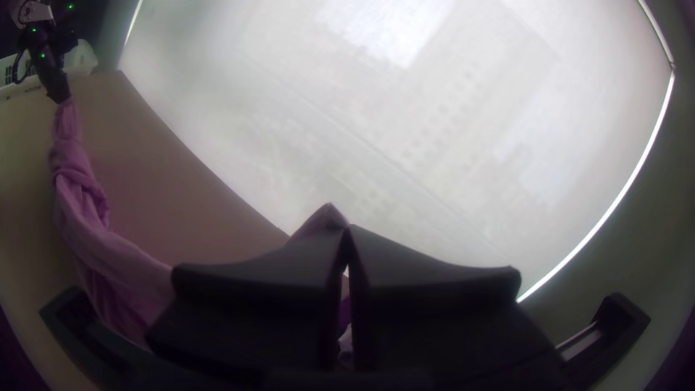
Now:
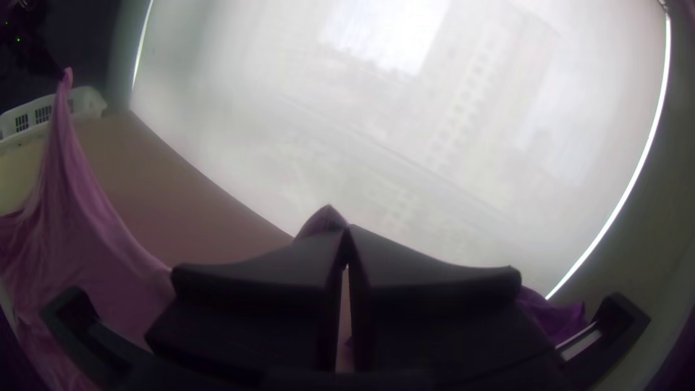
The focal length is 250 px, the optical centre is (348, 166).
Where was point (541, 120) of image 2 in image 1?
[523, 134]
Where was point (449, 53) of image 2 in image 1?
[443, 54]
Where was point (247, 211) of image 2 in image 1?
[221, 183]
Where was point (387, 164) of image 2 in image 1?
[364, 152]
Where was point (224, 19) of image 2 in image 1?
out of view
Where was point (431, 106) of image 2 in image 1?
[416, 102]
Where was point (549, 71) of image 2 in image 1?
[541, 88]
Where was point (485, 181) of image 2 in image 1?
[458, 183]
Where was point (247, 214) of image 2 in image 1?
[222, 186]
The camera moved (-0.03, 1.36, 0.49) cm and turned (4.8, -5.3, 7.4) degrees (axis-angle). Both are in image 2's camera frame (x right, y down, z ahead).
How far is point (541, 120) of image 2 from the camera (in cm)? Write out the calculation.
Same point in image 1: (523, 134)
Lens distortion: too large to triangulate
Estimated depth ~ 43.3 cm
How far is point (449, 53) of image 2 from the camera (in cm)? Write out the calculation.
Same point in image 1: (443, 54)
Lens distortion: too large to triangulate
Estimated depth ~ 45.8 cm
